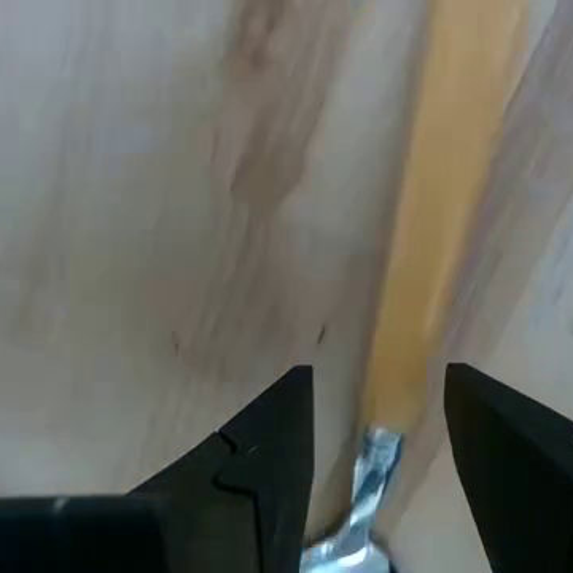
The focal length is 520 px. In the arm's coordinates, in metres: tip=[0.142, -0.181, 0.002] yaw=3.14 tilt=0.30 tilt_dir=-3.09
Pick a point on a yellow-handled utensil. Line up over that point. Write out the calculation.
Yellow-handled utensil: at (428, 223)
Spot straight below the gripper: (366, 368)
Error right in the image ~ 0.015 m
Error up in the image ~ 0.031 m
Image right, in the arm's axes = (cos(yaw), sin(yaw)) = (cos(3.14), sin(3.14)) = (-1.000, 0.002)
Image up, in the arm's axes = (-sin(yaw), cos(yaw)) = (-0.002, -1.000)
Move = error right * image right + error up * image up = 0.015 * (-1.000, 0.002) + 0.031 * (-0.002, -1.000) = (-0.015, -0.031) m
New position = tip + move = (0.142, -0.181) + (-0.015, -0.031) = (0.127, -0.212) m
Length of the move = sqrt((-0.015)**2 + (-0.031)**2) = 0.034 m
Already lined up (within 0.02 m)? 0.034 >= 0.02, so no
